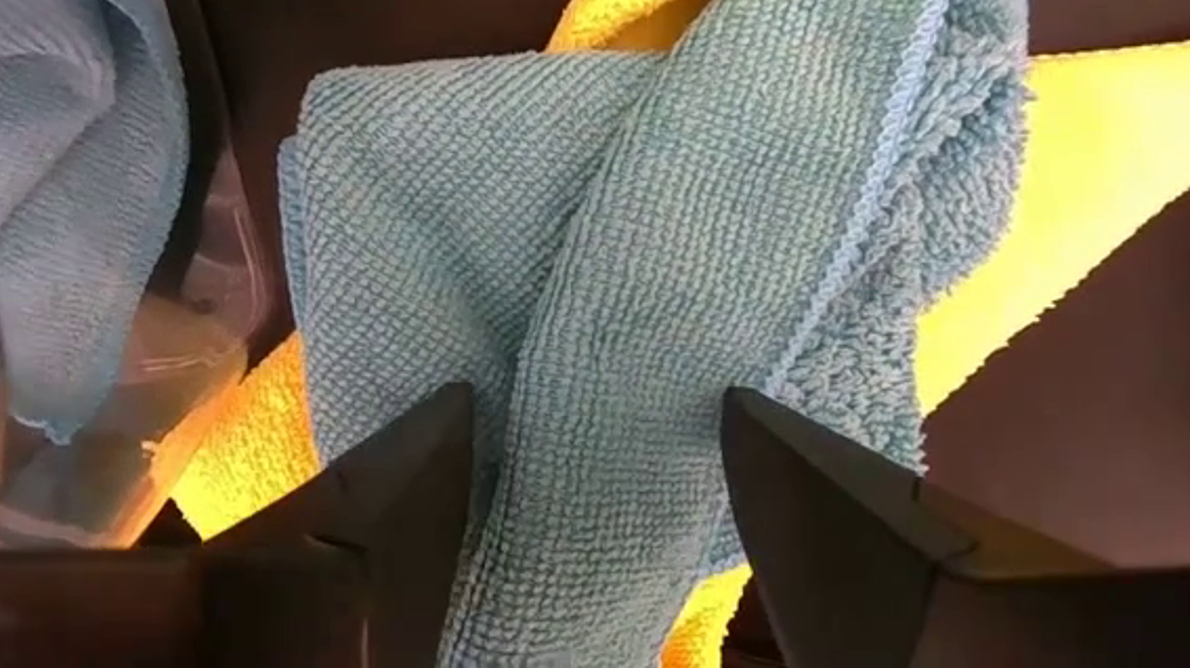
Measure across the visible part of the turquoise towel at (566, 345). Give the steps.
Physical span ≈ 12.3 cm
Opposite edges: (316, 423), (1009, 207)
Apparent span = √((1009 - 316)² + (423 - 207)²) = 726 px
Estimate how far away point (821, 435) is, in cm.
8.4
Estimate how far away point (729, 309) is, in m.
0.106
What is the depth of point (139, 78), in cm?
12.9
